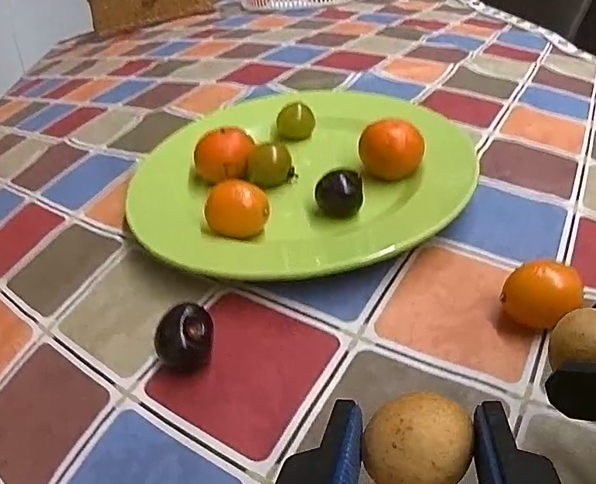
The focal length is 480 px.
Estimate how far the green plate near (299, 251) lies from the counter near (236, 387) in the physical scene. (in cm) Use a full sentence. Measured in 3D, the distance from the counter near (236, 387) to the green plate near (299, 251) is 7.3 centimeters.
What is the true 3D distance from the point at (413, 476) to the round tan fruit near (417, 443), in cm? Use a full sentence. The distance from the point at (413, 476) to the round tan fruit near (417, 443) is 0.8 centimeters.
Quick check: how far is the point at (233, 352) from the point at (343, 4), in cm? Use a full sentence. The estimated distance from the point at (343, 4) to the point at (233, 352) is 77.5 centimeters.
